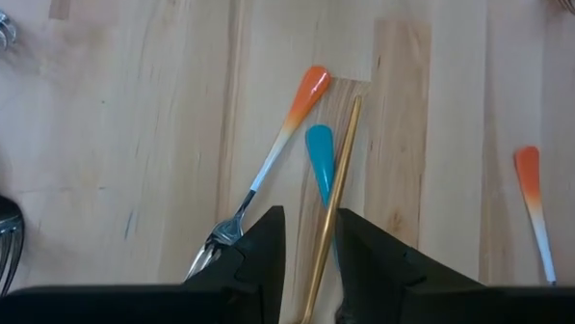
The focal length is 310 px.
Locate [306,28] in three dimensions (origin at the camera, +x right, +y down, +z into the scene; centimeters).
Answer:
(1.3, -9.4, 22.0)

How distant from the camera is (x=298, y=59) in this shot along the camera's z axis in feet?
0.714

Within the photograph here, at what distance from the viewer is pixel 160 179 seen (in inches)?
7.90

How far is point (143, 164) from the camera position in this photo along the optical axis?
0.657ft

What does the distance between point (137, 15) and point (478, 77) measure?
0.807 ft

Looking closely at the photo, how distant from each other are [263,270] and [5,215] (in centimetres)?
20.7

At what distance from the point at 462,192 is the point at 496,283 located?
2.72 inches

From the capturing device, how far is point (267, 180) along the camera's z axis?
0.684 ft

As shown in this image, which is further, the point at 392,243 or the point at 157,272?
the point at 157,272

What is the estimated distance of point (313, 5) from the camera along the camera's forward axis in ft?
0.729

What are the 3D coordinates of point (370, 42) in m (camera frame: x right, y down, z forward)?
(0.059, -0.085, 0.225)

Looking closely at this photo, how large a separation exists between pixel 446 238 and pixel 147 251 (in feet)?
0.665

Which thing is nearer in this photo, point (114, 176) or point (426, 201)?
point (114, 176)

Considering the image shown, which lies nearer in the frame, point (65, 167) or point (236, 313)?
point (236, 313)

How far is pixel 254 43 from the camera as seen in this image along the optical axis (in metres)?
0.215

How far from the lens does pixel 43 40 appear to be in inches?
7.84

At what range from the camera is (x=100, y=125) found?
0.199 m

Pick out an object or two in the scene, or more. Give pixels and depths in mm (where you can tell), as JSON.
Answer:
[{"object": "orange-handled fork", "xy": [269, 161], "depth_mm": 208}, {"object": "gold utensil", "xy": [333, 202]}, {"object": "teal handle", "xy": [319, 158], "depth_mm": 211}]
